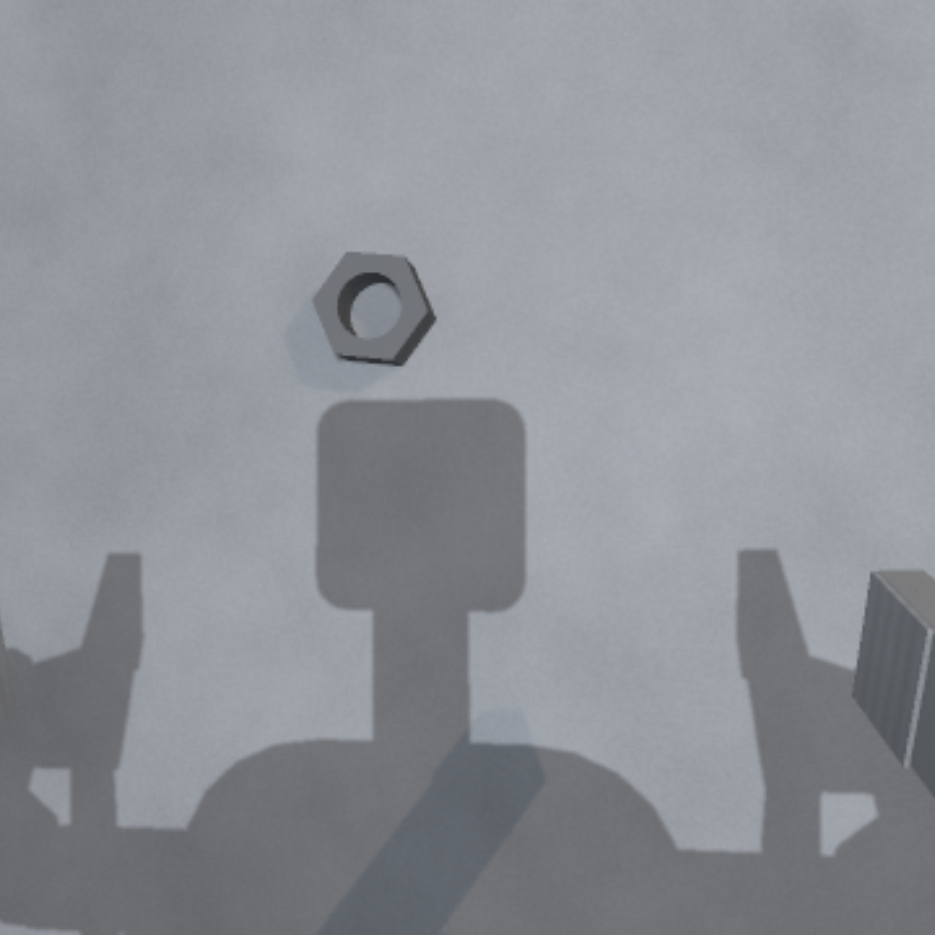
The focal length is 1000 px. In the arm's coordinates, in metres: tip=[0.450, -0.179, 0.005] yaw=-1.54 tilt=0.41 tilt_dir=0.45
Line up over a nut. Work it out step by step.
Nut: at (346, 292)
Spot straight below the gripper: (491, 585)
Offset right in the picture ≈ -0.026 m
Offset up in the picture ≈ 0.056 m
Picture right, in the arm's axes = (cos(yaw), sin(yaw)) = (cos(-1.54), sin(-1.54)) = (0.031, -1.000)
Picture up, in the arm's axes = (-sin(yaw), cos(yaw)) = (1.000, 0.031)
Move = offset right * picture right + offset up * picture up = -0.026 * (0.031, -1.000) + 0.056 * (1.000, 0.031) = (0.055, 0.028) m
Target = tip + move = (0.450, -0.179) + (0.055, 0.028) = (0.505, -0.151) m
Length of the move = sqrt(0.055^2 + 0.028^2) = 0.062 m
Lined up before the move (within 0.02 m)? 0.062 >= 0.02, so no
